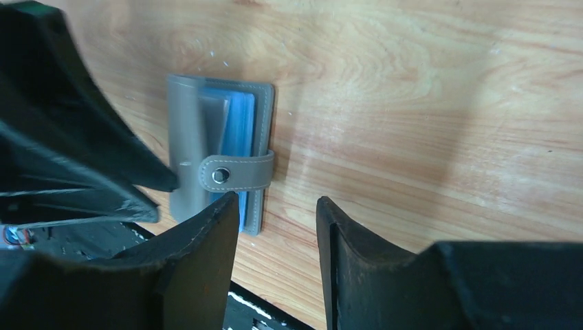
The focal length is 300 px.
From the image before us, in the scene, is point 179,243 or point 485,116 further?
point 485,116

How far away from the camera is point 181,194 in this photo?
0.674 feet

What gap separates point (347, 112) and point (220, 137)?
0.08 meters

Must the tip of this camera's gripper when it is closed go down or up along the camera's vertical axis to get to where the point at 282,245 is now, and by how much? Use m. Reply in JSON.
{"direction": "down", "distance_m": 0.038}

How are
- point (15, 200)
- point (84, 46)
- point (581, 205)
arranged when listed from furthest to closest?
point (84, 46), point (15, 200), point (581, 205)

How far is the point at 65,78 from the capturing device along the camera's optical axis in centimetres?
16.0

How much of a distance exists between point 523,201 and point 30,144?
0.23 metres

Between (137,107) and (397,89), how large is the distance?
0.21 metres

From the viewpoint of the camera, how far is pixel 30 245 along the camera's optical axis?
400mm

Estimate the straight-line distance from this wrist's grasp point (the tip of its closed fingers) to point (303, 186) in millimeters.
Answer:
40

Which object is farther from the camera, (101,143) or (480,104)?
(101,143)

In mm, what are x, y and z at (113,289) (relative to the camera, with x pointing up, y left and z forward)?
(-21, 29, 49)

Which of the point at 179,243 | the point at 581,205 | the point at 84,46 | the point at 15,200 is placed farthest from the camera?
the point at 84,46

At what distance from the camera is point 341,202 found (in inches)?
6.93

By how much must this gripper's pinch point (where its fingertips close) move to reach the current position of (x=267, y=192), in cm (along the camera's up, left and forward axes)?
(-0.2, 0.8, 5.2)

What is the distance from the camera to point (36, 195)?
16.1 centimetres

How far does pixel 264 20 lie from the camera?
0.18 meters

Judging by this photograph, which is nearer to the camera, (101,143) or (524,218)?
(524,218)

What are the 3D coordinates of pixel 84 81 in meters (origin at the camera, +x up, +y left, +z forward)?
(0.048, 0.119, 0.170)

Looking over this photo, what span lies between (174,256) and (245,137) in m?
0.12

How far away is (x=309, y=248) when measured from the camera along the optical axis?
192 mm

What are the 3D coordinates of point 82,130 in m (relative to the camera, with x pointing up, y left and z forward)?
(0.020, 0.123, 0.175)

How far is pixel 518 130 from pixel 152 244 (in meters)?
0.15

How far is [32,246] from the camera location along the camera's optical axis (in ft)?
1.31

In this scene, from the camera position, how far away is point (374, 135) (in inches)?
6.32

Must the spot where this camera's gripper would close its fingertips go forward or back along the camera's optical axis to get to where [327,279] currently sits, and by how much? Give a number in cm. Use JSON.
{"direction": "back", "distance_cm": 4.2}

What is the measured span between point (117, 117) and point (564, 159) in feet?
0.76
